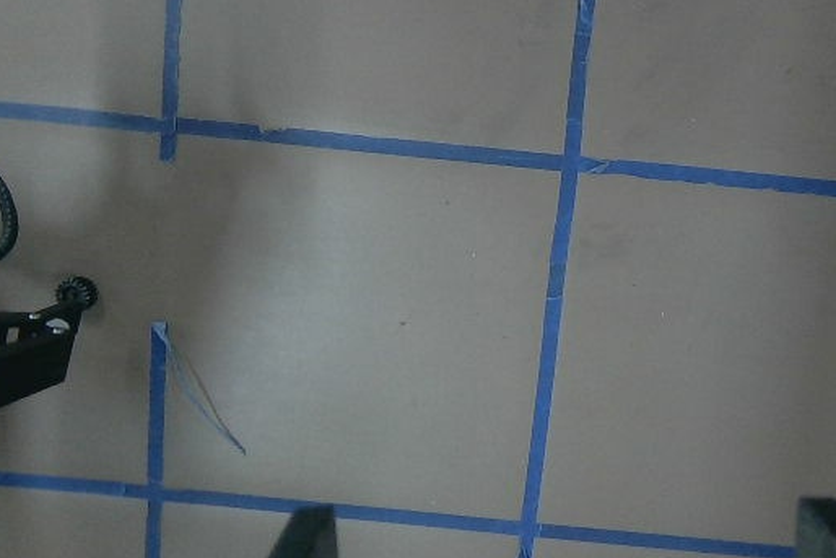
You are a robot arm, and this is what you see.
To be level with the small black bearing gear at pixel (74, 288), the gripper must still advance 12.1 inches.
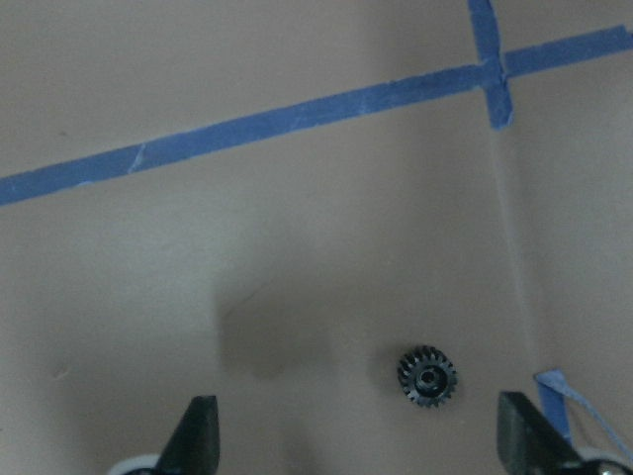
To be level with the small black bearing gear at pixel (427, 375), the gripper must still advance 0.8 inches.
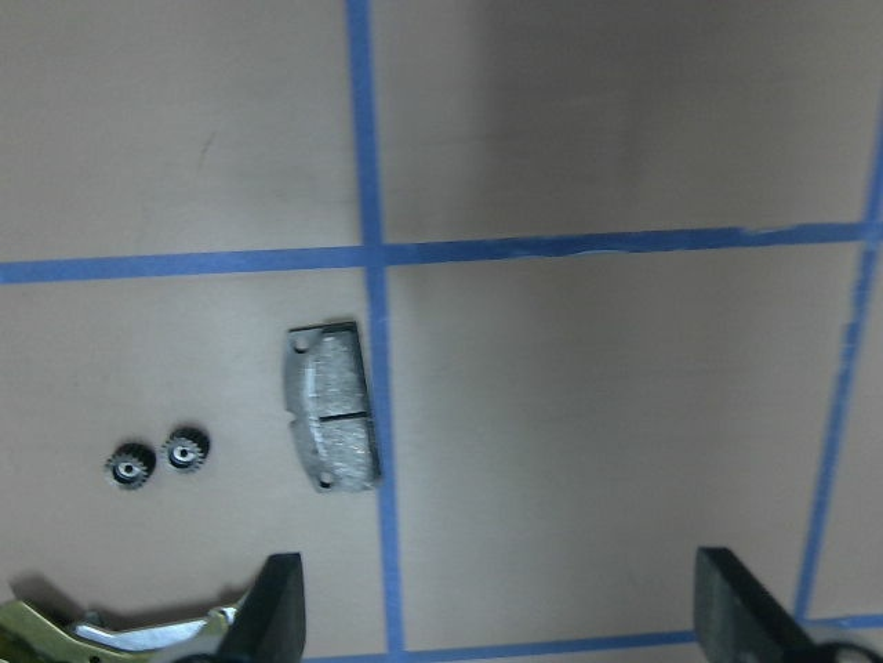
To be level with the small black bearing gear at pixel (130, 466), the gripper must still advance 6.1 inches.
